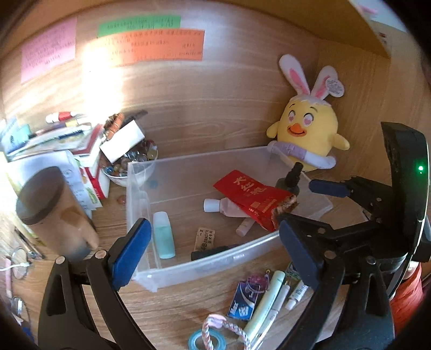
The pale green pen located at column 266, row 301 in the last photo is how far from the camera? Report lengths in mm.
145
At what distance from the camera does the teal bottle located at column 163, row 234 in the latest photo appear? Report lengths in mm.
204
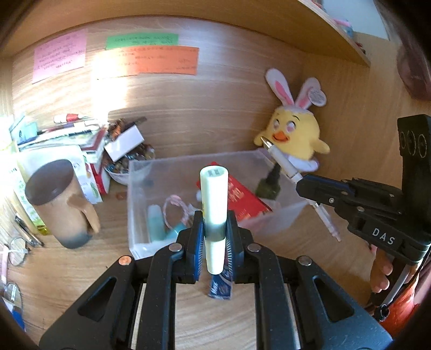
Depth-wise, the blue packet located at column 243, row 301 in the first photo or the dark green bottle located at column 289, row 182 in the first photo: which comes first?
blue packet
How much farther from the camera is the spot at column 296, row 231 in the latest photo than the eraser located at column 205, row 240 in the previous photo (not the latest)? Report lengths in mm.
62
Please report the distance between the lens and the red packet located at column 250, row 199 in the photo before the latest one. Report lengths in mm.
227
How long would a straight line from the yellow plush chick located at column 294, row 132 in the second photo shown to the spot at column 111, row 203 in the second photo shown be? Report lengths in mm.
412
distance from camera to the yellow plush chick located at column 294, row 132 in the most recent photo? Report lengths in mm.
341
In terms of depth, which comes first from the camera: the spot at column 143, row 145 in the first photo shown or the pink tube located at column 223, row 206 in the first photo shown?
pink tube located at column 223, row 206 in the first photo shown
